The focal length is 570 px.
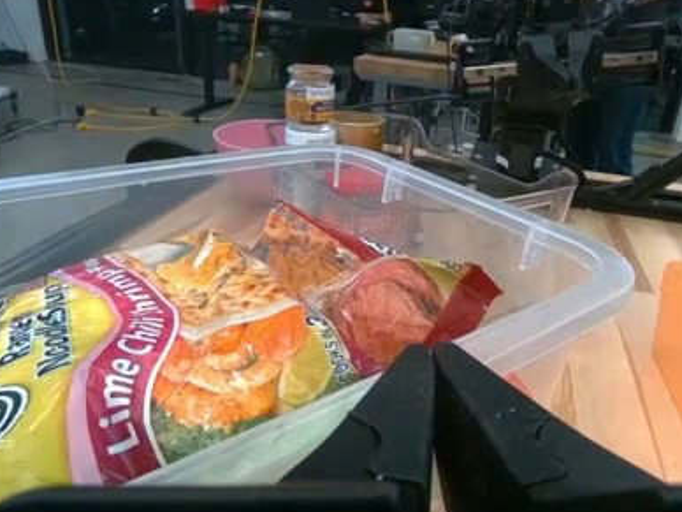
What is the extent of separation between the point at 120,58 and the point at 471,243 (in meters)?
6.092

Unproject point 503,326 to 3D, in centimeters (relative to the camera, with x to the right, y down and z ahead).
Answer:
(4.5, 1.9, 15.3)

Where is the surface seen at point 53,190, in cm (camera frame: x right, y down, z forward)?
(-11.6, -2.6, 24.1)

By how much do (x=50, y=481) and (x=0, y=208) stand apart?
14.3 centimetres

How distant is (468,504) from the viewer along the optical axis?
77 millimetres

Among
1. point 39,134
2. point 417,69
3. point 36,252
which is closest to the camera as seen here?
point 36,252

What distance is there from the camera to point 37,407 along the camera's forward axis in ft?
0.459

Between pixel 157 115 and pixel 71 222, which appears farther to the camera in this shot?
pixel 157 115

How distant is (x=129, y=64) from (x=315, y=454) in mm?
6196

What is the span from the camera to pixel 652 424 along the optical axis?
335mm

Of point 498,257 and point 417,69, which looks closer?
point 498,257

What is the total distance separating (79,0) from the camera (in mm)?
5434

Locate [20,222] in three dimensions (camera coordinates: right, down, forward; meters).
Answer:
(-0.128, -0.013, 0.237)

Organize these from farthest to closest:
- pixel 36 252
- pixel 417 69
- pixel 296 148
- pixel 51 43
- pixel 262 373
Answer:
pixel 51 43 → pixel 417 69 → pixel 296 148 → pixel 36 252 → pixel 262 373

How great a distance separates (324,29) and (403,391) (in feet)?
15.640

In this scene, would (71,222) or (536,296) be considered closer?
(536,296)

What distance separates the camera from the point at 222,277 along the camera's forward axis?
7.86 inches

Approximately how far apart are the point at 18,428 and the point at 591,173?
2.639ft

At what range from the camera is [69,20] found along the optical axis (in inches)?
216.66

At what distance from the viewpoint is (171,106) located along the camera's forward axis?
16.035ft

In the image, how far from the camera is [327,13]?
178.64 inches

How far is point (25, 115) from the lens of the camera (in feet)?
14.469

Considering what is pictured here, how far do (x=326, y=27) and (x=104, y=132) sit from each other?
183.4cm
